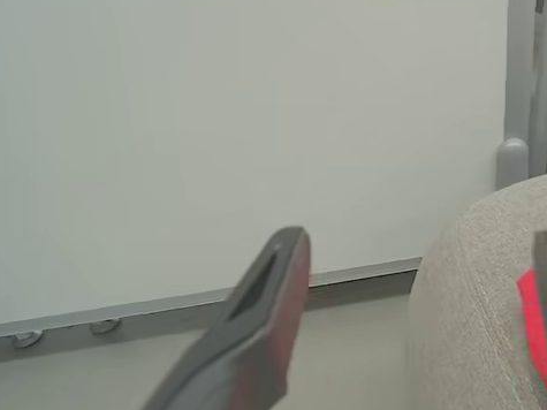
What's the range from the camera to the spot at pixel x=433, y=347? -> Close to 33 cm.
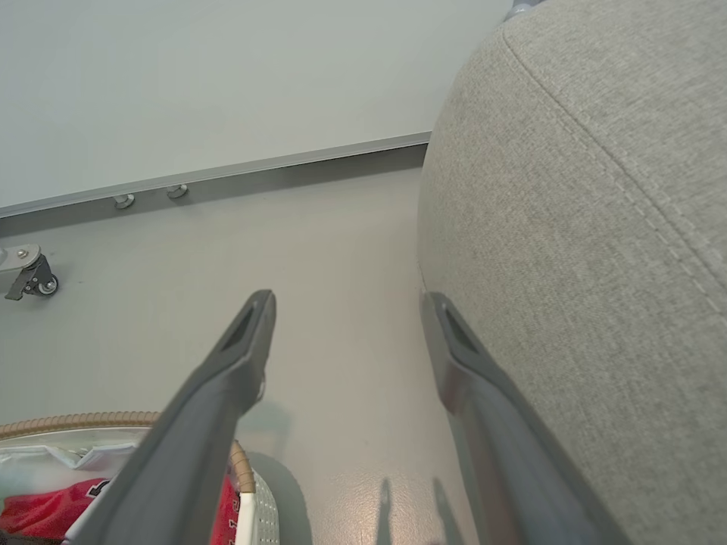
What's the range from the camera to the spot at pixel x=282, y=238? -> Close to 57 cm.
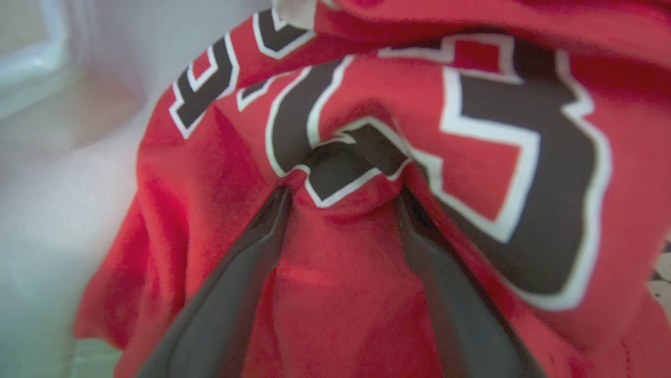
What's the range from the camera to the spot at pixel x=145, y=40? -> Close to 16 cm.
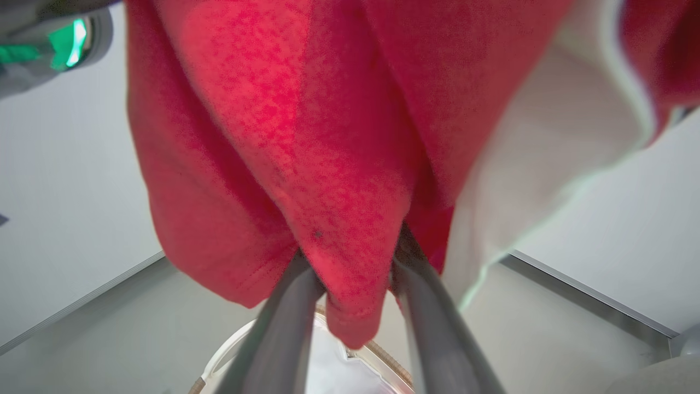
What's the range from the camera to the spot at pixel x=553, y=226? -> Close to 52 cm.
